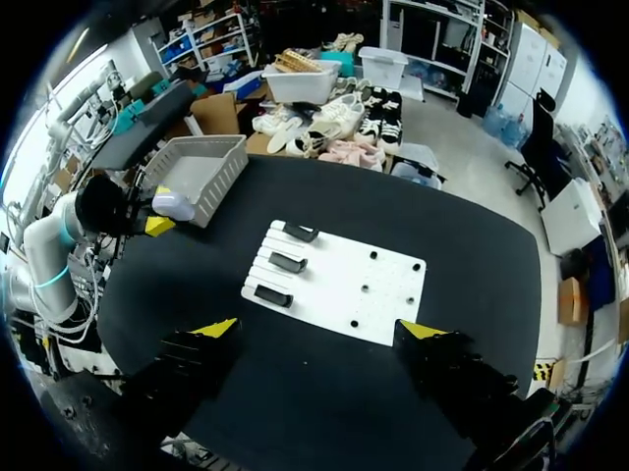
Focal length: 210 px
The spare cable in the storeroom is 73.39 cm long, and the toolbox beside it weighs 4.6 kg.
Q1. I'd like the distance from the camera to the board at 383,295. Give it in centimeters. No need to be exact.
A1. 32

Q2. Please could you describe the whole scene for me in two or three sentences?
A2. This is a wide, round-edged view of a cluttered workshop or lab, with a dark table in the middle holding a white board that has black pieces on it. A white robot arm on the left holds a pale rounded object beside a grey basket, and the yellow-tipped jaws of the gripper carrying the camera show at the bottom. Behind the table are many shoes, plastic bins and shelves, with a black office chair to the right.

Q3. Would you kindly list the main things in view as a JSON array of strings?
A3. ["dark table", "white board", "grey basket", "robot arm", "shoes", "plastic bins", "shelves", "office chair", "water bottles", "cardboard boxes"]

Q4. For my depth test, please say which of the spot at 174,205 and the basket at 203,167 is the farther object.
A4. basket

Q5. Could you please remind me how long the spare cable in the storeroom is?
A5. It is 73.39 cm long.

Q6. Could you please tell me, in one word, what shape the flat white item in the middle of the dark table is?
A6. Rectangular

